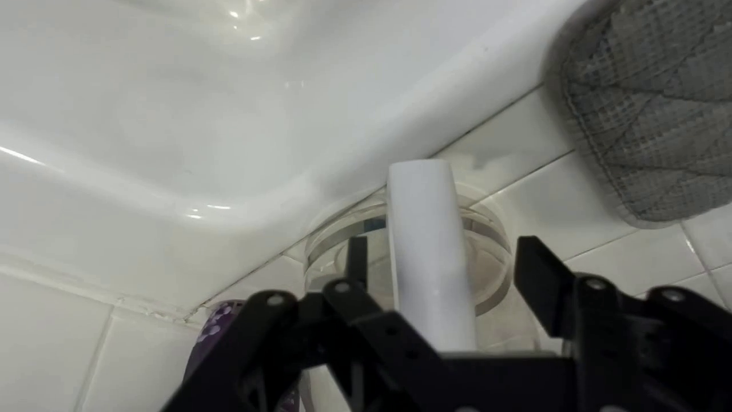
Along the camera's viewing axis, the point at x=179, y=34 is 341 mm out.
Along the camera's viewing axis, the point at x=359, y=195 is 257 mm out.
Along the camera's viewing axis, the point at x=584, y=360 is 85 mm out.
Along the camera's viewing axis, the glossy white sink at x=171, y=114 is 296 mm out.
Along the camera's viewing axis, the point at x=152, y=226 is 274 mm out.
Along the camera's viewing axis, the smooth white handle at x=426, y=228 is 178 mm out.
